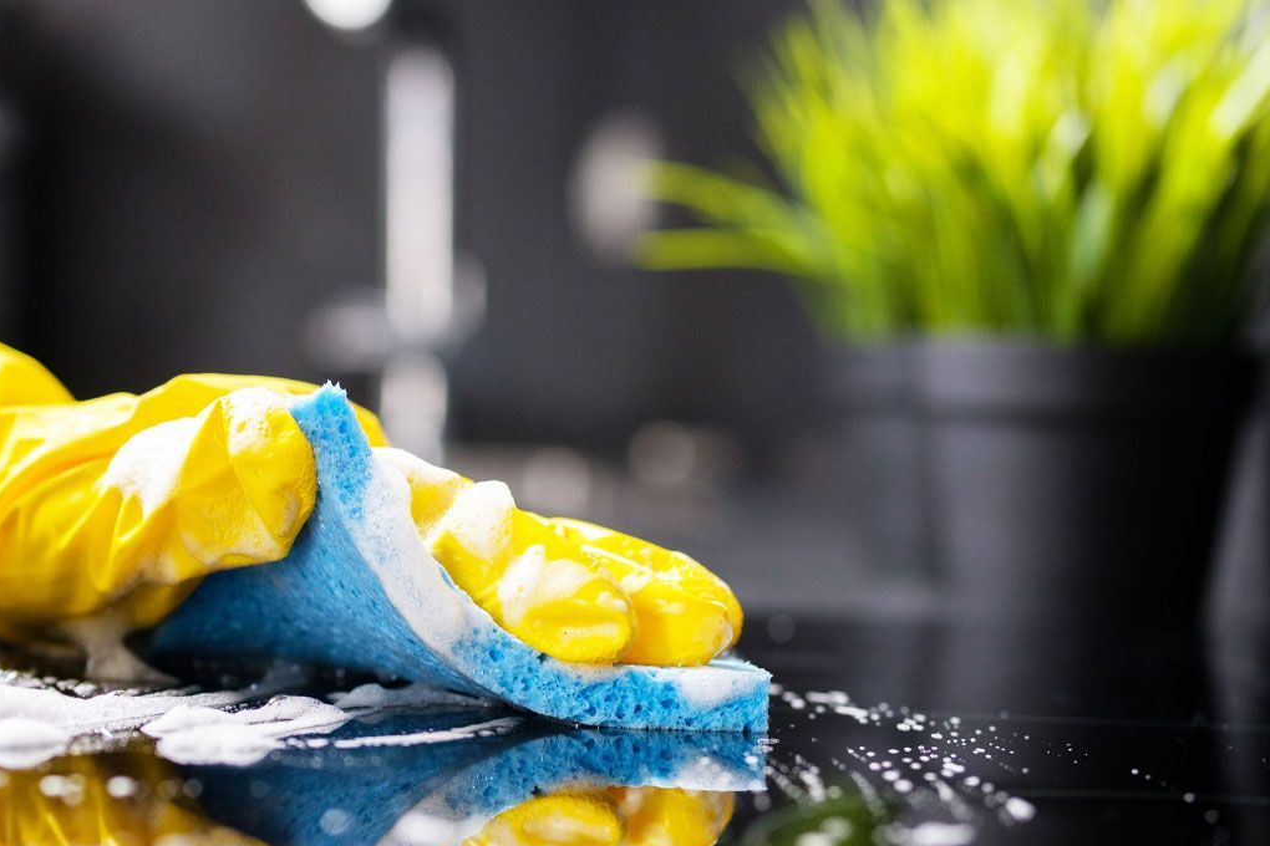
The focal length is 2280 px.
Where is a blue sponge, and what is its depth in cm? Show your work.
Location: (423, 611)
Opposite edges: (212, 575), (763, 727)
Size in pixels = √((763 − 212)² + (727 − 575)²) = 572 px
Physical size ≈ 11.5 cm
Distance = focal length × physical size / size in pixels = 2280 × 11.5 / 572 = 45.8 cm
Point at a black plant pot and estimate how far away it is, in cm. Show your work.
Location: (1076, 477)
Opposite edges: (924, 468), (1223, 485)
Size in pixels = √((1223 − 924)² + (485 − 468)²) = 299 px
Physical size ≈ 9.5 cm
Distance = focal length × physical size / size in pixels = 2280 × 9.5 / 299 = 72.4 cm
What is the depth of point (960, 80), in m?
0.757
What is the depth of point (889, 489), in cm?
78.3
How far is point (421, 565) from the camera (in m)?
0.439
